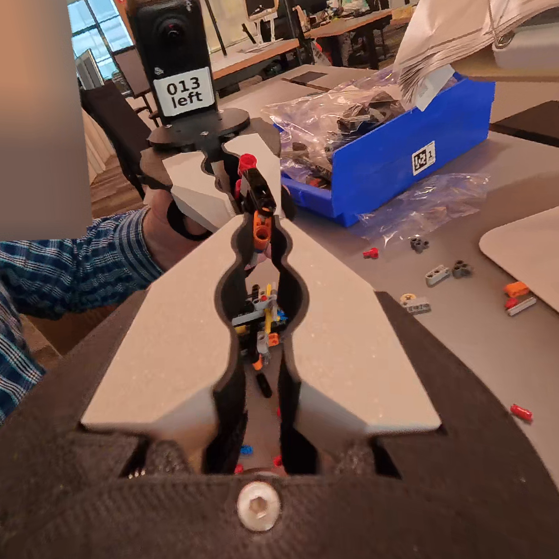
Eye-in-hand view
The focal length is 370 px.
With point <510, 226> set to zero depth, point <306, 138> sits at twelve centimetres.
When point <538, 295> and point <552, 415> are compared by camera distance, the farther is point <538, 295>.
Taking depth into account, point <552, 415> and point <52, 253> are forty-four centimetres apart.
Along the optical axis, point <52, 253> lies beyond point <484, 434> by thirty-one centimetres.
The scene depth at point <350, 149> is thirty-nine centimetres.
